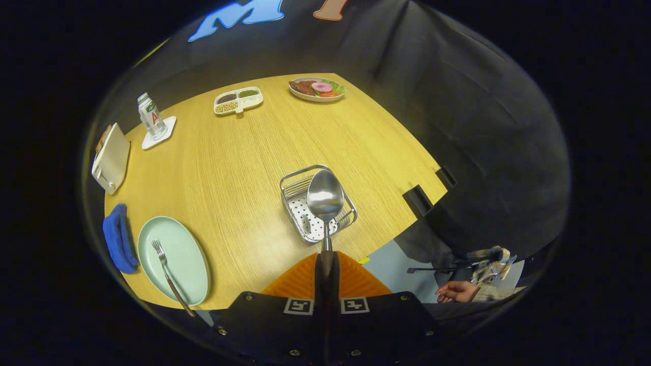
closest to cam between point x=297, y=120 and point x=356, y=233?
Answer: Point x=356, y=233 is closer to the camera.
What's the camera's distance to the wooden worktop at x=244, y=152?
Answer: Roughly 32.4 cm from the viewpoint.
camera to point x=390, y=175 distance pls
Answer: Roughly 36.8 cm.
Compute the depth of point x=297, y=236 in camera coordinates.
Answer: Roughly 25.7 cm from the viewpoint.
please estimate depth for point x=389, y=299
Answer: Estimated at 6.1 cm.
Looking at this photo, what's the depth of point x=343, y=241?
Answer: Close to 26.2 cm.
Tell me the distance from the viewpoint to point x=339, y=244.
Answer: The camera is 25.8 cm from point x=339, y=244.
